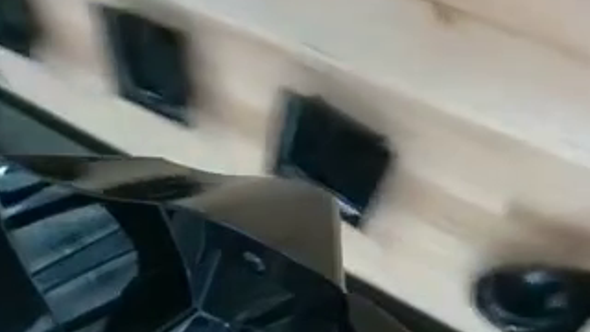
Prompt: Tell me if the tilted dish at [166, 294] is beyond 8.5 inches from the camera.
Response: no

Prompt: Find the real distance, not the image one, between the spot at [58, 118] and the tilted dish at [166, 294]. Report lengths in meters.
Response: 0.366 meters

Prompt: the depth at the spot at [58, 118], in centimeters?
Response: 46.5 centimeters

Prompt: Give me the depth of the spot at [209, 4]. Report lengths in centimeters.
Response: 30.2 centimeters

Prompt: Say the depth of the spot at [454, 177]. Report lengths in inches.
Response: 10.9 inches

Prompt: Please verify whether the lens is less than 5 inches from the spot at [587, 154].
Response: no

